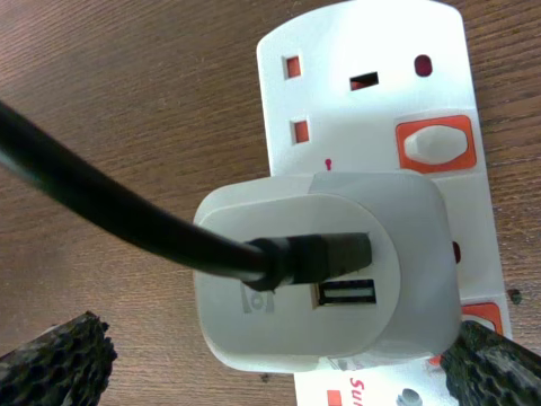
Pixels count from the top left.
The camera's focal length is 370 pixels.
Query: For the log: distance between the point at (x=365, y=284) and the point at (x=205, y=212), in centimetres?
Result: 4.9
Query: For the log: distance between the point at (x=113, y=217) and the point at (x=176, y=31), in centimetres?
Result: 18.0
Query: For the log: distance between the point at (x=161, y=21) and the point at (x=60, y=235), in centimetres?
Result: 13.3
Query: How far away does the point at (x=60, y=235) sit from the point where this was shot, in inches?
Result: 8.5
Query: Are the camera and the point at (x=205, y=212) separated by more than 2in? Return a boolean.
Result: true
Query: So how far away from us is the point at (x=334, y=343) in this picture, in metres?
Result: 0.084
